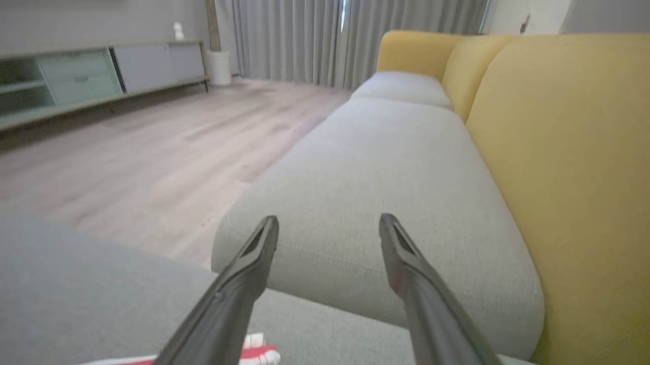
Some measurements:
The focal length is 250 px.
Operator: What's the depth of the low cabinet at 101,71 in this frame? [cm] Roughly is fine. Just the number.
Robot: 164
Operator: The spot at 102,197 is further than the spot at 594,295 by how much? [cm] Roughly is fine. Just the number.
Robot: 72
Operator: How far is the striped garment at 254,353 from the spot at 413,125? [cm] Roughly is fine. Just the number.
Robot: 84
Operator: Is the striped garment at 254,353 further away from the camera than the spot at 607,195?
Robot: No
